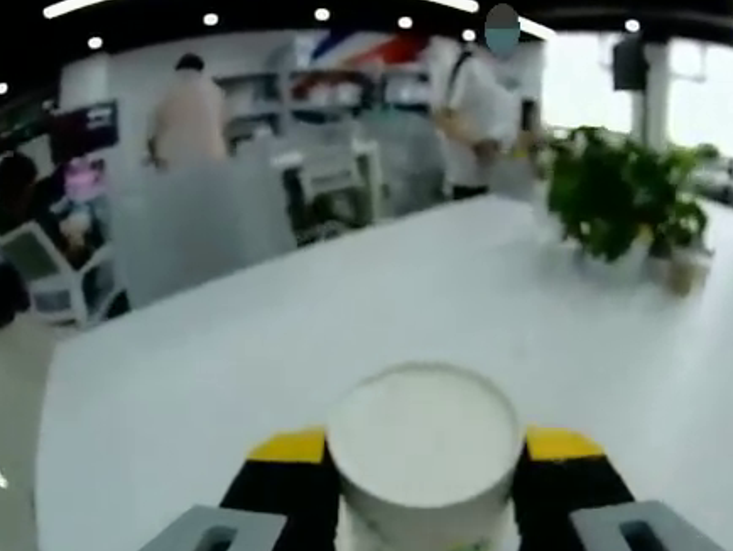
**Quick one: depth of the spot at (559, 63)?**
Approximately 462.1 centimeters.

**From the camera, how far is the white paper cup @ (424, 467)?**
Approximately 7.9 centimeters.

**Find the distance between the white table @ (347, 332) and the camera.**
Approximately 56.4 centimeters.

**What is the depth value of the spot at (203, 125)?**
Approximately 179.1 centimeters.

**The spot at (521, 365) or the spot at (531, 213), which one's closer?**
The spot at (521, 365).

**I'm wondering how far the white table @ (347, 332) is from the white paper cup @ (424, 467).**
Approximately 48.9 centimeters.

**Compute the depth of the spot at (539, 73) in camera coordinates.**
Approximately 500.3 centimeters.

